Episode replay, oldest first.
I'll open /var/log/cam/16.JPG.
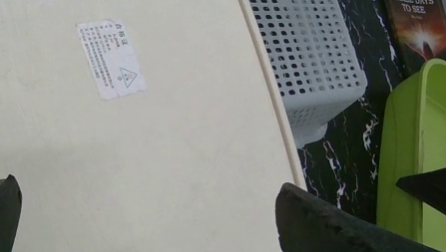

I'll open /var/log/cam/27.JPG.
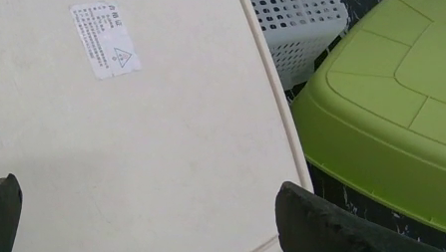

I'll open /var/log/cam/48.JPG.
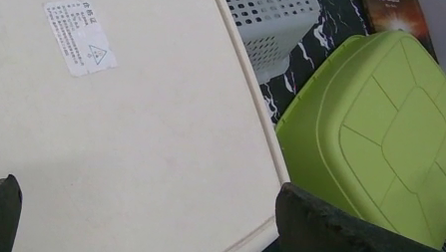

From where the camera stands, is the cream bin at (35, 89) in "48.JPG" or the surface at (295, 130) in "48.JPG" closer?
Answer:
Going with the cream bin at (35, 89) in "48.JPG".
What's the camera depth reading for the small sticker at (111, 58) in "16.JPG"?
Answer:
I'd say 245 mm.
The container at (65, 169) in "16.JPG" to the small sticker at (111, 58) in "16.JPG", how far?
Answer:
approx 72 mm
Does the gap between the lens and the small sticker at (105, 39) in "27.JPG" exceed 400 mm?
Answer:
nope
